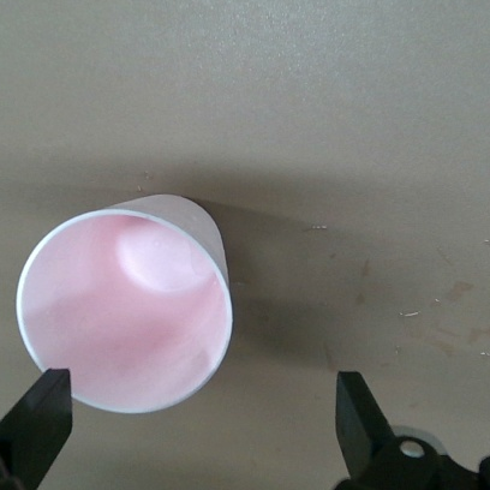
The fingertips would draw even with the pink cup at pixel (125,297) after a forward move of 70 millimeters.
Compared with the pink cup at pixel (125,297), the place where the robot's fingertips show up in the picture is lower.
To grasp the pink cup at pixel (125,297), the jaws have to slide left.
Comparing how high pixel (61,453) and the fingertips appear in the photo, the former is lower.
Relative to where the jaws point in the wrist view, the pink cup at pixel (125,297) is 11 millimeters up.
